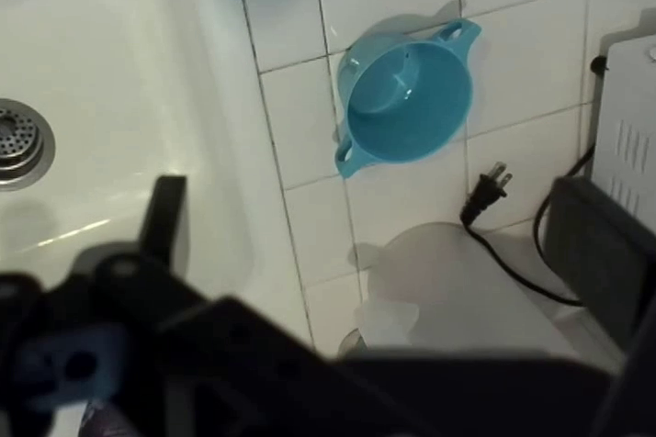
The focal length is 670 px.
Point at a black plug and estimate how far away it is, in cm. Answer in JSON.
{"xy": [489, 186], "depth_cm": 60.4}
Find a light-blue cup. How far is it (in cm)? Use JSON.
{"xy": [403, 76], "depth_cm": 54.1}
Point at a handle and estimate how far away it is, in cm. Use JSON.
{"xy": [460, 30], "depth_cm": 47.6}
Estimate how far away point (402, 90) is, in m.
0.546
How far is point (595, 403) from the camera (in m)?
0.083
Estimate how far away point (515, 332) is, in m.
0.504
